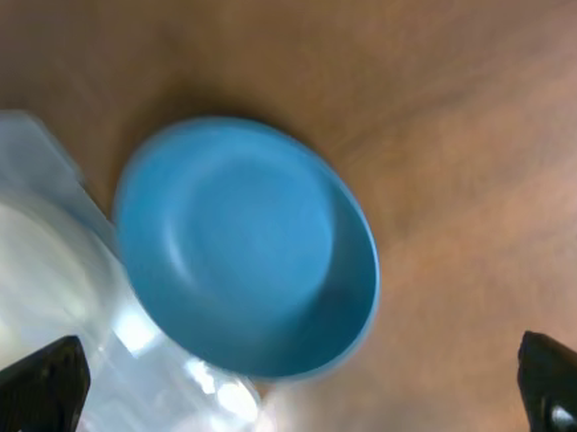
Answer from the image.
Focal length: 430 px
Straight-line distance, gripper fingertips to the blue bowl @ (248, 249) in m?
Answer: approx. 0.266 metres
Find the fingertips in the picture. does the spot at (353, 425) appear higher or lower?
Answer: lower
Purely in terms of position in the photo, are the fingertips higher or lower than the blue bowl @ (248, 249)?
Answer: lower
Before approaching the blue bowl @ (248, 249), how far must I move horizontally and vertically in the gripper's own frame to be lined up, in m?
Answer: left: 0.039 metres; down: 0.113 metres
